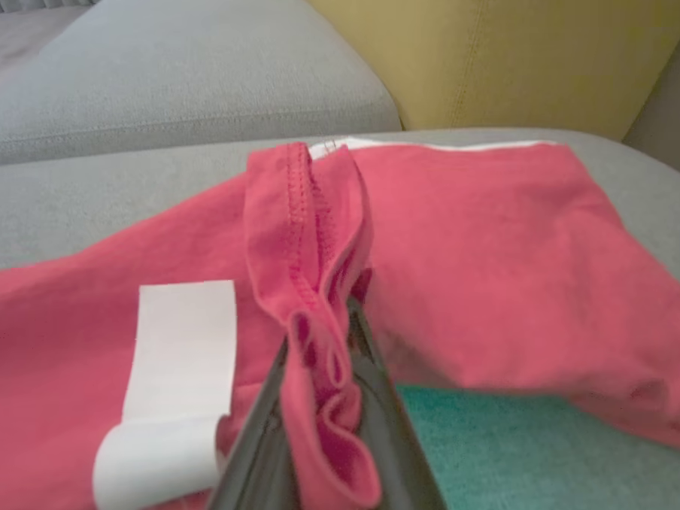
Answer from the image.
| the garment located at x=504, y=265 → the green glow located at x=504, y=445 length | 6.5 cm |
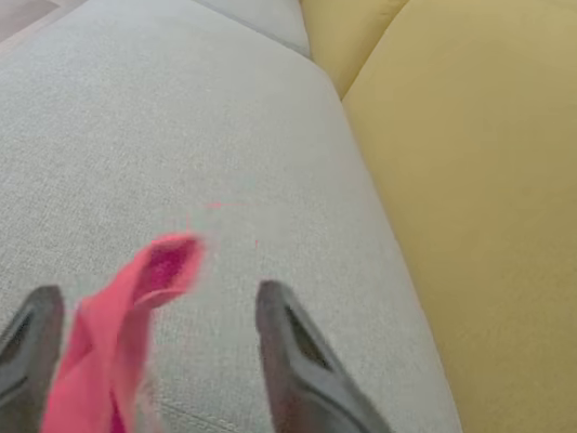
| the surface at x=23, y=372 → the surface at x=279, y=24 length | 153.6 cm |
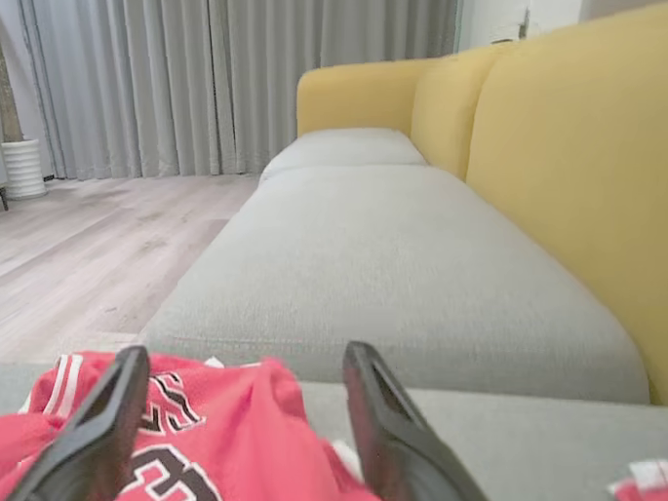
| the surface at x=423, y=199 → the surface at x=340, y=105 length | 192.2 cm |
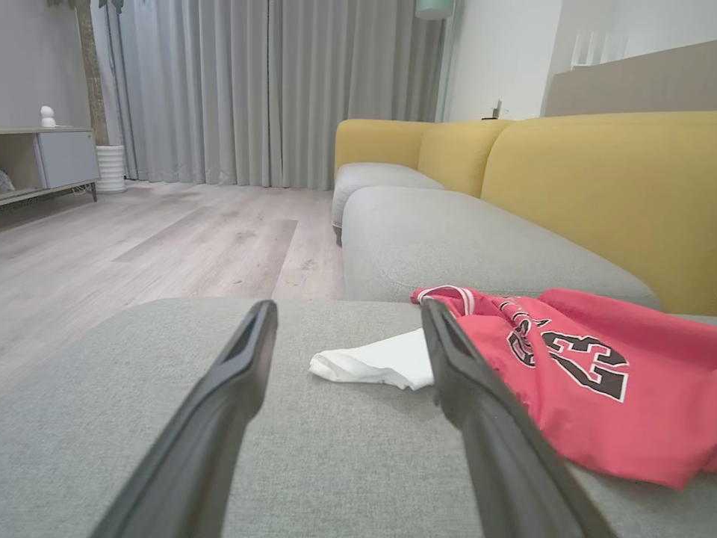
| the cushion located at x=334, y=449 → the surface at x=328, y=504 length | 3.8 cm |
